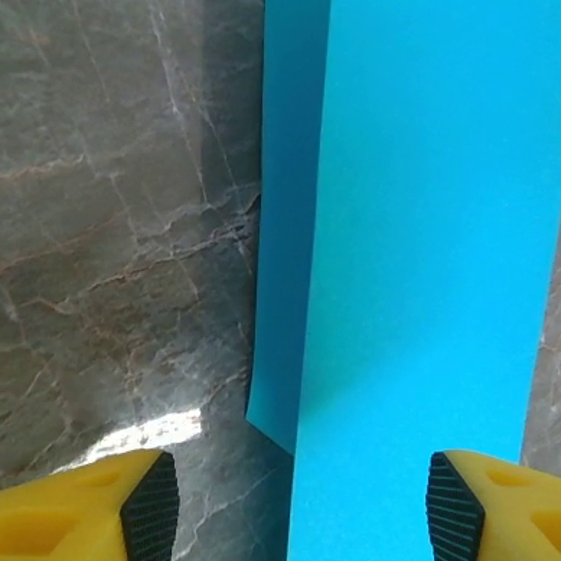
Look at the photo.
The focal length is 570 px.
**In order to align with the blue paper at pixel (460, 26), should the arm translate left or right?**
right

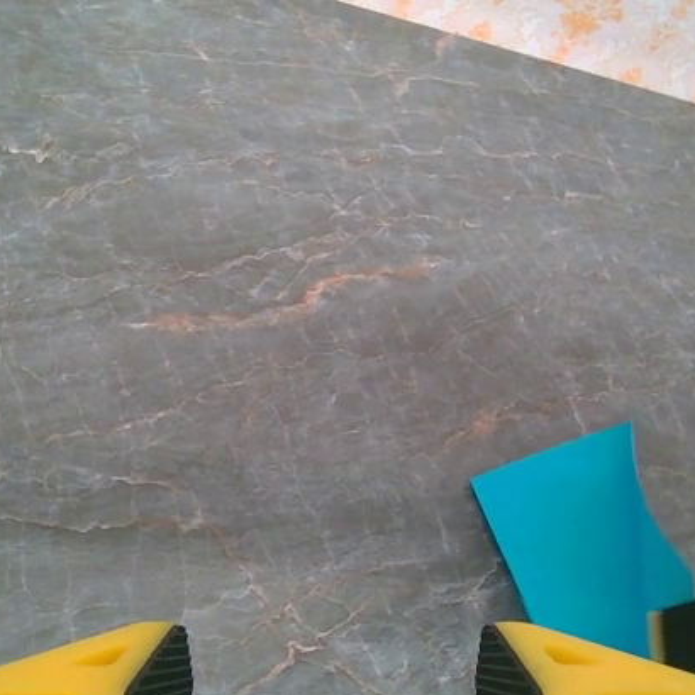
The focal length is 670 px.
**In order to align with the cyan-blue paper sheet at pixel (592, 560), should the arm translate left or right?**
right

